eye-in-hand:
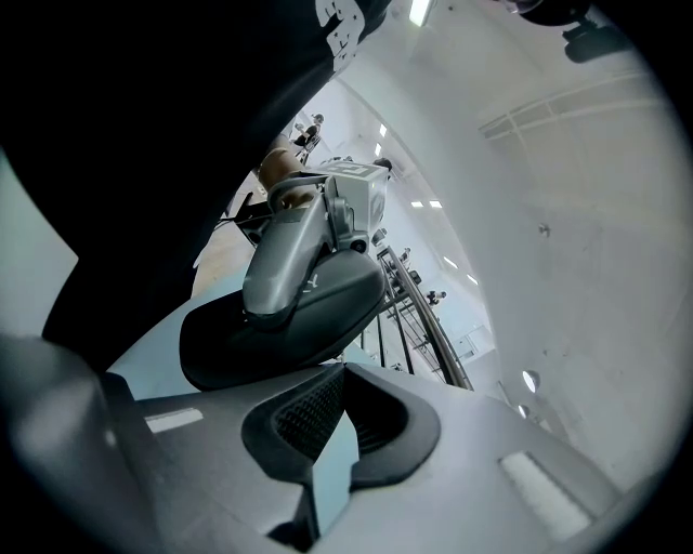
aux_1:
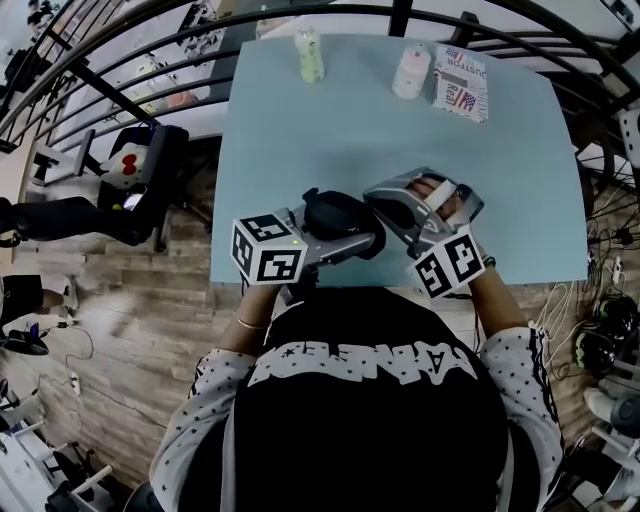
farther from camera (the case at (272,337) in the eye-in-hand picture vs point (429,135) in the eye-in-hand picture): Point (429,135) in the eye-in-hand picture
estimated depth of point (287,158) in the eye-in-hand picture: 6.7 in
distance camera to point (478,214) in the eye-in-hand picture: 92.4 in
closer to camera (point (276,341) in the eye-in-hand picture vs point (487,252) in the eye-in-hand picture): Point (276,341) in the eye-in-hand picture
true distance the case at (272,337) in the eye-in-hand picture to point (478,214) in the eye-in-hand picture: 137.6 in
